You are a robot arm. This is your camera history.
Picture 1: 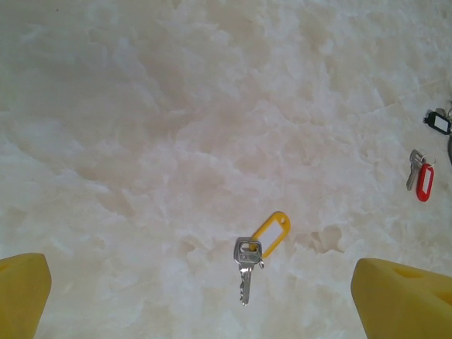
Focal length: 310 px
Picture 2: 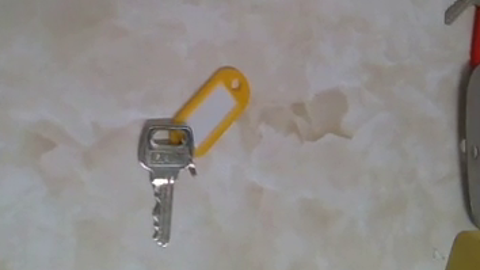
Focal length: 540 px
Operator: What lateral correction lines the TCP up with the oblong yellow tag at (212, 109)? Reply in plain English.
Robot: Close to 0.014 meters right.
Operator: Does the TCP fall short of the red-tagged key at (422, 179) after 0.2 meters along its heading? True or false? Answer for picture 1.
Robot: true
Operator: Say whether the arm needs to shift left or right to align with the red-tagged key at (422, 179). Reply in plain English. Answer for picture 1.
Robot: Hmm, right.
